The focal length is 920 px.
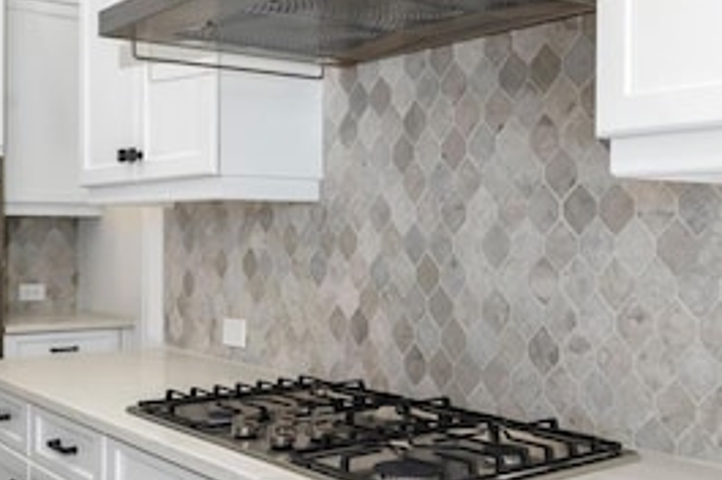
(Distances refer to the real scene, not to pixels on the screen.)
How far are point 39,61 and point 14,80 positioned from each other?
14 cm

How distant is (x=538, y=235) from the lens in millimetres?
1810

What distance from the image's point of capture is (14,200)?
3.78 m

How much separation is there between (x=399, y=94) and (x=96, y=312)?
8.19 ft

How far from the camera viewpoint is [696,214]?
156 centimetres

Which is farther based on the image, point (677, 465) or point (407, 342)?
point (407, 342)

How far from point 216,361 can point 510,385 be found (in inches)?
45.6

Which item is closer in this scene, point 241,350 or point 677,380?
point 677,380

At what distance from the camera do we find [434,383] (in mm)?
2043

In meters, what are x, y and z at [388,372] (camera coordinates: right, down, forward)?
(0.06, 0.31, 2.18)

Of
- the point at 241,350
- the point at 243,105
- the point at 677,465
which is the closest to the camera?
the point at 677,465

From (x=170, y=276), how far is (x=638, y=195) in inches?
72.0

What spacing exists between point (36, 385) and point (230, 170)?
0.72m

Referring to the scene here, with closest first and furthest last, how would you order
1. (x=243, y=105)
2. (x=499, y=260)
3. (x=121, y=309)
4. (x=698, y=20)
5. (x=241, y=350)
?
(x=698, y=20)
(x=499, y=260)
(x=243, y=105)
(x=241, y=350)
(x=121, y=309)

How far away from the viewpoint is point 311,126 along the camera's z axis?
237cm

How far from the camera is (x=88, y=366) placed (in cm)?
258

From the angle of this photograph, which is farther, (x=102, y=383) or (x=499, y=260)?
(x=102, y=383)

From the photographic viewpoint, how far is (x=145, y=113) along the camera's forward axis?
8.29ft

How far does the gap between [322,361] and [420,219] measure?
52cm

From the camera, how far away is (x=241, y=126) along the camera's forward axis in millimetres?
2269

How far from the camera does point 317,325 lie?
7.89 feet

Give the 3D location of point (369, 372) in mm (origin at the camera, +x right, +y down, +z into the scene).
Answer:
(17, 321, 2238)

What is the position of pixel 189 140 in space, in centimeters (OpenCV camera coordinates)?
(-44, -25, 234)
